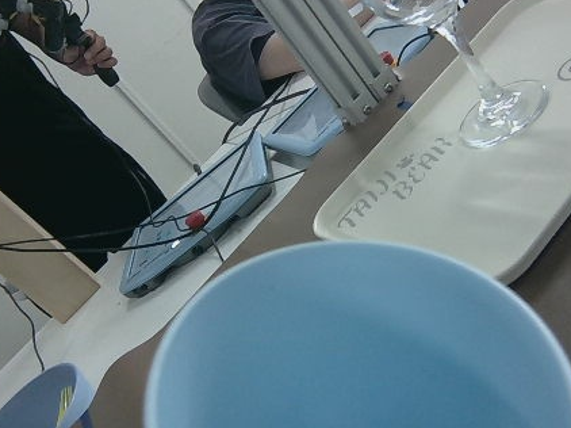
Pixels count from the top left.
| straight-line distance the surface at (111, 408) to the surface at (115, 264) | 26.1 inches |
| straight-line distance the surface at (225, 91) to the surface at (214, 86) | 1.4 inches |
| straight-line distance the surface at (130, 389) to the surface at (487, 35) | 17.4 inches |
| closer: the surface at (130, 389) or the surface at (115, 264) | the surface at (130, 389) |
| distance from camera to the surface at (19, 398) | 28.8 inches |
| camera range to the surface at (214, 86) | 56.4 inches |
